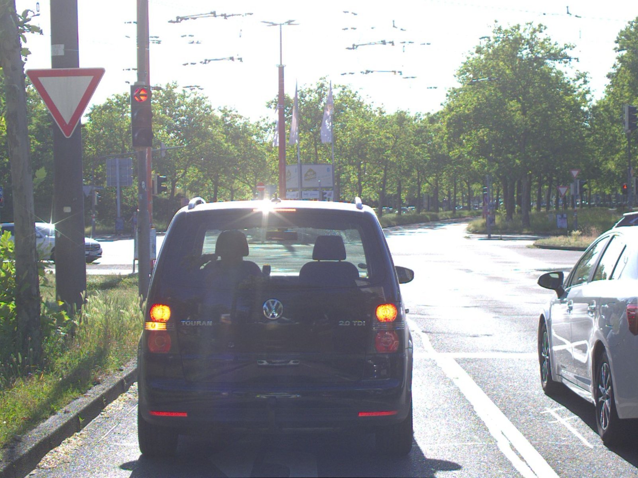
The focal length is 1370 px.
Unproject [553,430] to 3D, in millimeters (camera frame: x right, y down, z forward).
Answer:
(1679, 1362, 9797)

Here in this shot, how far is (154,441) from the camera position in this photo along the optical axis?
848 cm

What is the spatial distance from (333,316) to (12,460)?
2.04 metres

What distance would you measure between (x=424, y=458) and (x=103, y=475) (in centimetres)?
207

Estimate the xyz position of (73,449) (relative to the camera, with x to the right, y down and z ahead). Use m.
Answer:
(-1.60, 1.36, 8.93)

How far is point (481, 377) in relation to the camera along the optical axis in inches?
512

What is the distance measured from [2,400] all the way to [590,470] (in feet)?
12.6

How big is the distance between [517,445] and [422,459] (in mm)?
768

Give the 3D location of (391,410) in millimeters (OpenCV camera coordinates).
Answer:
(423, 1001, 7997)

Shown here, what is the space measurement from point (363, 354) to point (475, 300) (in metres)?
18.1

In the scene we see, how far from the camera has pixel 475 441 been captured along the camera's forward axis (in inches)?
367

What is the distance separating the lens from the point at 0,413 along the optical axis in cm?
902

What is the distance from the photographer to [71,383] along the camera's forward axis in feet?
36.0

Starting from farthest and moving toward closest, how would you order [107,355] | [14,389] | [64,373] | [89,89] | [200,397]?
[89,89] → [107,355] → [64,373] → [14,389] → [200,397]

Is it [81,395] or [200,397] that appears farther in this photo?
[81,395]

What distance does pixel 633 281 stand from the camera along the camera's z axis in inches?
349

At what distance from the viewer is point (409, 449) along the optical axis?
839 centimetres

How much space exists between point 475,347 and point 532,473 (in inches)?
313

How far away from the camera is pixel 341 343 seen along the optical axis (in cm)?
796

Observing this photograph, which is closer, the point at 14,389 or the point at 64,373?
the point at 14,389

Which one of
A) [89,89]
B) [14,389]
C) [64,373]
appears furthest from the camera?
[89,89]

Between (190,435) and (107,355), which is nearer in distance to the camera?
(190,435)

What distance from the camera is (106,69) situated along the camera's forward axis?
14508 mm
